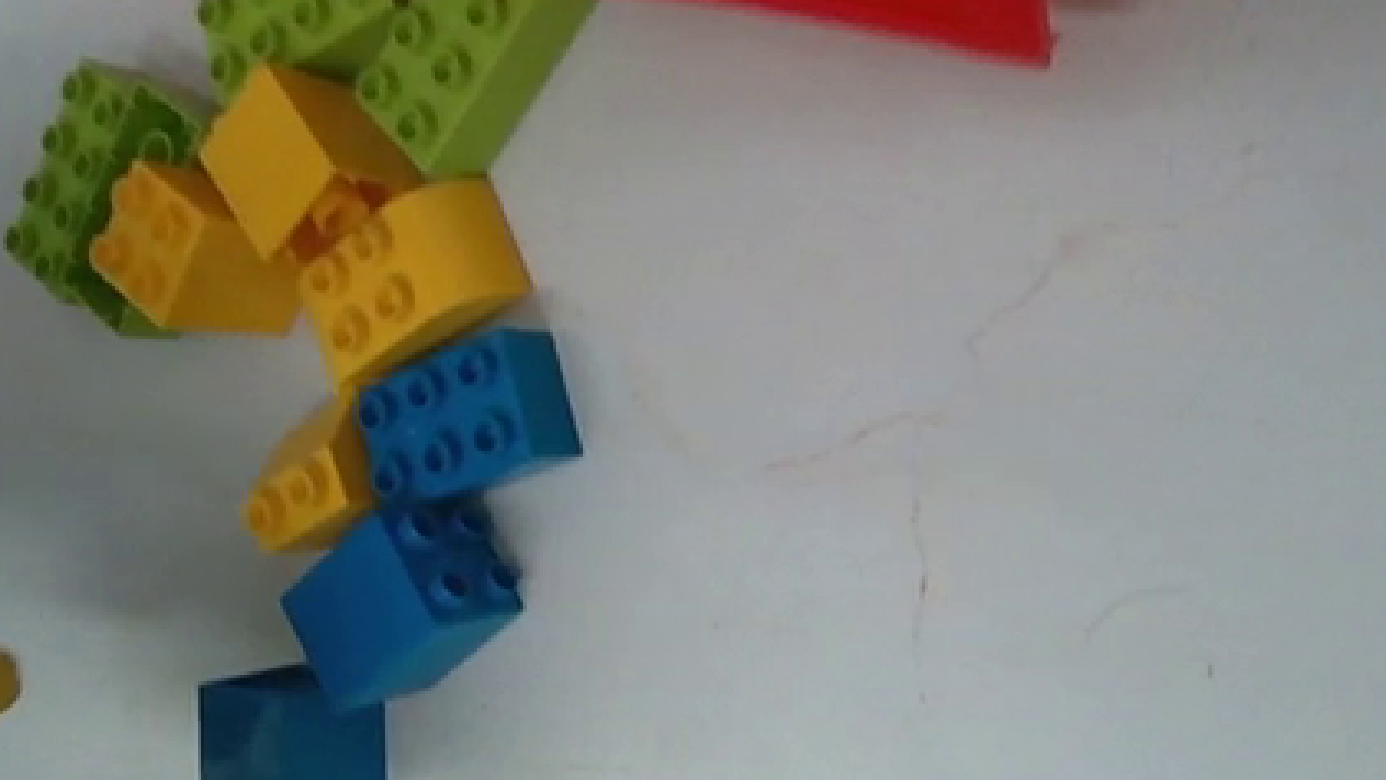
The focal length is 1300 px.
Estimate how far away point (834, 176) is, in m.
0.280
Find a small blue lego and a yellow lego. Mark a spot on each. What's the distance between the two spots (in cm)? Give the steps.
Small blue lego: pixel (469, 419), depth ~ 29.8 cm
Yellow lego: pixel (432, 264), depth ~ 30.7 cm
Difference in the image plane ~ 3.8 cm
Depth difference = 30.7 - 29.8 = 0.9 cm
Distance = sqrt(difference in the image plane**2 + depth difference**2) = sqrt(3.8**2 + 0.9**2) = 3.9 cm
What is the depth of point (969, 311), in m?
0.266
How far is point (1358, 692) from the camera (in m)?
0.232
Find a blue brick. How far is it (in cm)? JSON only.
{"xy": [294, 768], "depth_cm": 31.1}
